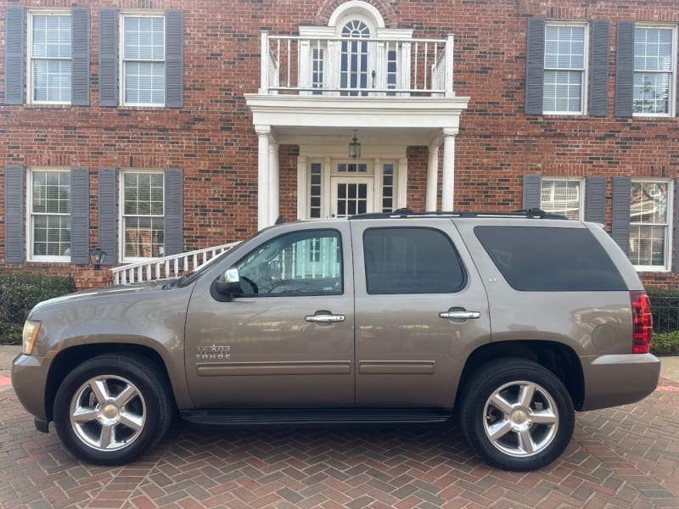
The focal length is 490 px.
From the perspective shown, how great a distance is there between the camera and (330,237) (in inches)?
149

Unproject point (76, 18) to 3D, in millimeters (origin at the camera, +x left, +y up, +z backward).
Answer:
(5041, 4536, -9438)

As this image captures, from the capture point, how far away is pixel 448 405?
11.9ft

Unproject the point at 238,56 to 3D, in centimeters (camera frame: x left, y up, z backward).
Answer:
(198, 386, -959)

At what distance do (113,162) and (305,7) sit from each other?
481 cm

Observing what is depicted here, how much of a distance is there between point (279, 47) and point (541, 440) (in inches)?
306

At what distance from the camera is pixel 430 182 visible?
31.4ft

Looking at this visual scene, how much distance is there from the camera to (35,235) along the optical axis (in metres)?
9.67

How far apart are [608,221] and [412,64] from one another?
4977 millimetres

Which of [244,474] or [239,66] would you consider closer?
[244,474]

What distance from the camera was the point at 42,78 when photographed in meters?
9.60

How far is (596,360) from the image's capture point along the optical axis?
11.6 ft

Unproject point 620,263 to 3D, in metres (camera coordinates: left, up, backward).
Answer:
(-2.10, -0.07, -3.68)

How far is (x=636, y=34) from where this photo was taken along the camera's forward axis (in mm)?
9758

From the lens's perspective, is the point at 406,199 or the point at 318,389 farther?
the point at 406,199

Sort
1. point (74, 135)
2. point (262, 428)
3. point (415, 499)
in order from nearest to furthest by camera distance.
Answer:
point (415, 499), point (262, 428), point (74, 135)

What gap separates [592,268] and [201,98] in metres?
8.09

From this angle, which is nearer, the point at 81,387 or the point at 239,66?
the point at 81,387

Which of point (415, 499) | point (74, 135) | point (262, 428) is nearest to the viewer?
point (415, 499)

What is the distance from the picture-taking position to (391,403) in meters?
3.63

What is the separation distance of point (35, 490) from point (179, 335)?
1336 millimetres

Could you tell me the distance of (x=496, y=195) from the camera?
969cm

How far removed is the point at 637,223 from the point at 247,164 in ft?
25.8
